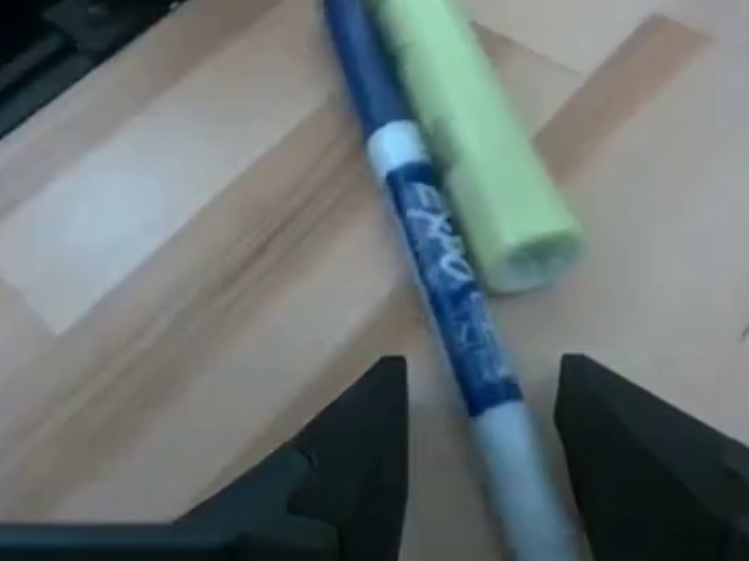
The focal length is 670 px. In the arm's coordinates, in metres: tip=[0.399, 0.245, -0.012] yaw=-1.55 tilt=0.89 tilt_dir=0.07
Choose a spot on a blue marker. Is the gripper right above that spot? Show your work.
Blue marker: pixel (430, 242)
Spot straight below the gripper: (486, 376)
Offset right in the image ~ -0.008 m
Offset up in the image ~ 0.018 m
Image right, in the arm's axes = (cos(yaw), sin(yaw)) = (cos(-1.55), sin(-1.55)) = (0.021, -1.000)
Image up, in the arm's axes = (-sin(yaw), cos(yaw)) = (1.000, 0.021)
Move = offset right * image right + offset up * image up = -0.008 * (0.021, -1.000) + 0.018 * (1.000, 0.021) = (0.018, 0.008) m
Target = tip + move = (0.399, 0.245) + (0.018, 0.008) = (0.417, 0.253) m
Length of the move = sqrt(0.018**2 + 0.008**2) = 0.01970 m
Lined up (within 0.02 m)? 0.01970 < 0.02, so yes
